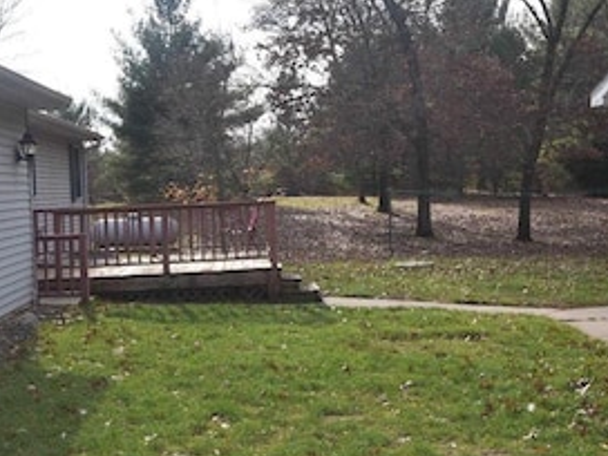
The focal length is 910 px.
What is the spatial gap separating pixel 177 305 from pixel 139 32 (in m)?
25.1

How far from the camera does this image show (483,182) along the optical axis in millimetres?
40862

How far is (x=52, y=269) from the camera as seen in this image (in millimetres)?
13060

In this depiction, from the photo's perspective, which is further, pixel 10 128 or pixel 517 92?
pixel 517 92

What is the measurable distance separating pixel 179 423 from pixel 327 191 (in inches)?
1350

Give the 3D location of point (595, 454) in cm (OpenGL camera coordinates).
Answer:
(170, -132, -531)

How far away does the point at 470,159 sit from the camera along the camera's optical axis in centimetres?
3319

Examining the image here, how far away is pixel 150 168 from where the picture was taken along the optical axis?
112 feet

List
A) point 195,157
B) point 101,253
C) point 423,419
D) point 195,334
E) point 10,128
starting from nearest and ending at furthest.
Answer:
point 423,419, point 195,334, point 10,128, point 101,253, point 195,157

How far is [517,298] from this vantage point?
43.5 ft

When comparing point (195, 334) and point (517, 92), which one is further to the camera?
point (517, 92)

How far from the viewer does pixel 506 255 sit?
20.1 metres

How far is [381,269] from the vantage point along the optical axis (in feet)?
56.1

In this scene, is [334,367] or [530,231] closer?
[334,367]

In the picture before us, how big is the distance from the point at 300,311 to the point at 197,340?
8.23 ft

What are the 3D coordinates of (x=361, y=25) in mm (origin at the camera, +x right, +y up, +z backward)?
(1562, 5545, -24773)

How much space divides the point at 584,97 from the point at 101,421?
73.4ft

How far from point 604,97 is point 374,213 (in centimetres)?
1663

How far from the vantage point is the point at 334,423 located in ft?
20.0

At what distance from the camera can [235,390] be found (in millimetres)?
6954

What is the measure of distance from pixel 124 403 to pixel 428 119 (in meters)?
18.2

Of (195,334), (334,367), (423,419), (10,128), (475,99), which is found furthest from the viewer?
(475,99)

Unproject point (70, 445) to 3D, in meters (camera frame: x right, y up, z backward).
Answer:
(-1.40, -1.31, -5.48)
